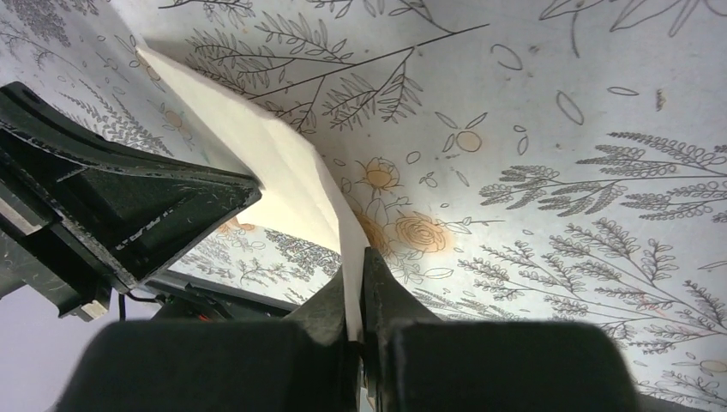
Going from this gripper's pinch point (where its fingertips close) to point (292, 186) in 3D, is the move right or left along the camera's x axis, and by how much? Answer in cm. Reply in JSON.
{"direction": "left", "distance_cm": 4.0}

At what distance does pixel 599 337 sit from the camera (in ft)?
0.108

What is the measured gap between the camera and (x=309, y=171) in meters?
0.180

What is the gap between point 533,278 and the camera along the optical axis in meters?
0.172

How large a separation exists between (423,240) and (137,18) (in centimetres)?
17.2

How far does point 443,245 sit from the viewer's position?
0.609ft

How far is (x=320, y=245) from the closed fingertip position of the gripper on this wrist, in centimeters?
9.9

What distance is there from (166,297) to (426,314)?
576mm

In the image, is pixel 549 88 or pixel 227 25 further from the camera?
pixel 227 25

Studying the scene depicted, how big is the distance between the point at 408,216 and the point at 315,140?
0.057 meters

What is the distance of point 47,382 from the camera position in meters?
0.659

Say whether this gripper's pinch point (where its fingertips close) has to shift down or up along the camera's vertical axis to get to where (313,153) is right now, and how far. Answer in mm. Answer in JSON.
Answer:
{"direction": "up", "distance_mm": 44}

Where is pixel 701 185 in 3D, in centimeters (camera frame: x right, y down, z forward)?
(10.0, -0.7, 11.0)

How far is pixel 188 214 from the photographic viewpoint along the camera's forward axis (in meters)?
0.201

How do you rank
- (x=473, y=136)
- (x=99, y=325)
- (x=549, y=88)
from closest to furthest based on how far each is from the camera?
(x=549, y=88), (x=473, y=136), (x=99, y=325)

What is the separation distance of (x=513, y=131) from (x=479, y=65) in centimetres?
2.6

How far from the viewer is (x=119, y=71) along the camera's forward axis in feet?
0.681

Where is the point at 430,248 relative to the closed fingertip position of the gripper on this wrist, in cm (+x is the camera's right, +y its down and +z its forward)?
(3.4, 0.1, 4.2)

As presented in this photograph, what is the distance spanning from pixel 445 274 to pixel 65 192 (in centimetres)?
18.6

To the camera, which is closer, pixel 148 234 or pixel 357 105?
pixel 357 105

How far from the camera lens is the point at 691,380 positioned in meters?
0.172

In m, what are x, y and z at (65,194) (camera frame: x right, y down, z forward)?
(-0.134, -0.007, 0.163)

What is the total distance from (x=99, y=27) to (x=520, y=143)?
0.210 metres

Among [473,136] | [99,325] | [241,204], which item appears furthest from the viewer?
[99,325]

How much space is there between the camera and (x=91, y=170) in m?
0.169

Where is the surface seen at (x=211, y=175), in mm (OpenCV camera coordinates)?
(-84, -19, 200)

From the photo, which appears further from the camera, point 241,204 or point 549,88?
point 241,204
